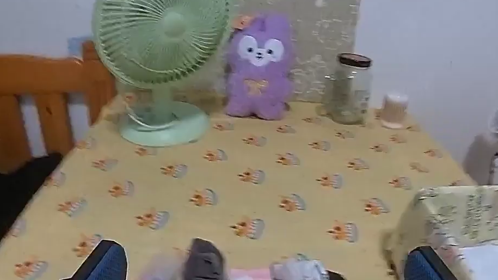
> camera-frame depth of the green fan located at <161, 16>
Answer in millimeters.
about 436 millimeters
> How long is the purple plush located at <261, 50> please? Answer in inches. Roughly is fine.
about 9 inches
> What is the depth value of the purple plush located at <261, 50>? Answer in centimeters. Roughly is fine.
about 69 centimeters
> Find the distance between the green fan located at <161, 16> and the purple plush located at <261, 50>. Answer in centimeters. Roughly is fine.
about 29 centimeters
